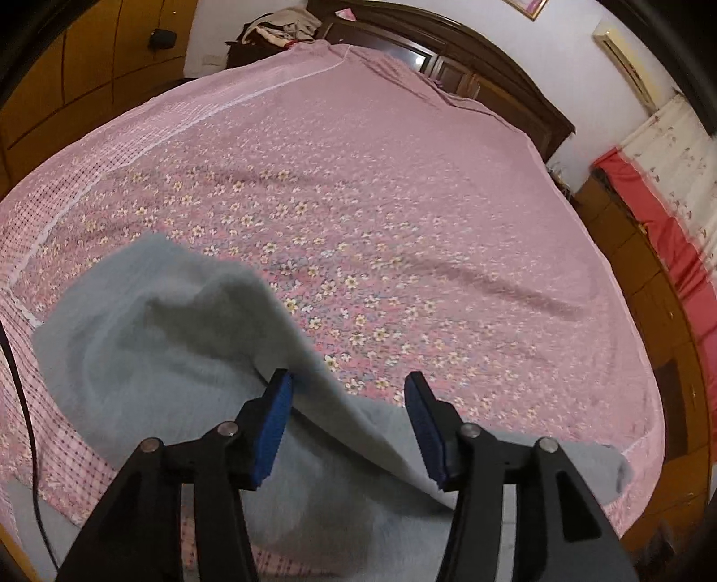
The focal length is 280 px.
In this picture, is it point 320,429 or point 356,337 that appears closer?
point 320,429

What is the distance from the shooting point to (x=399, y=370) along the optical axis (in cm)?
18.8

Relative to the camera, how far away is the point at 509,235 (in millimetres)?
360

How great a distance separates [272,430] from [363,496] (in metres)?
0.091

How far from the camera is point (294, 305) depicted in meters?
0.189

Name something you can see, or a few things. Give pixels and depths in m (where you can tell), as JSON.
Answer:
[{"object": "pants", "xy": [179, 323], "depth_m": 0.141}, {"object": "red curtain", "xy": [663, 241]}]

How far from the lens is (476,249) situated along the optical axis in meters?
0.288

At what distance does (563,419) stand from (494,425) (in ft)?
0.397

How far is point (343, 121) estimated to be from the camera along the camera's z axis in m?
0.426

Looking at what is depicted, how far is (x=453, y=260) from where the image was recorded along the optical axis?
10.21 inches

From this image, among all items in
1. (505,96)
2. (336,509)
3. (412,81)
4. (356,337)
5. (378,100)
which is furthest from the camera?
(505,96)

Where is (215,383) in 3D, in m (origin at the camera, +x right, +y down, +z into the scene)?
(-0.073, 0.044, 0.138)

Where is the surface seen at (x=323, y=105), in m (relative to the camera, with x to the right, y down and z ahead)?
(-0.046, -0.412, 0.455)

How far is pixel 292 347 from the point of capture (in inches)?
5.17

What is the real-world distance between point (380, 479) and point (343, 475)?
0.023 m

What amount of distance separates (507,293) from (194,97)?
2.015 ft

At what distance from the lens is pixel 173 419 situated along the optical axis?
11.7 centimetres

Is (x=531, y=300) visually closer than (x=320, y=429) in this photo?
No
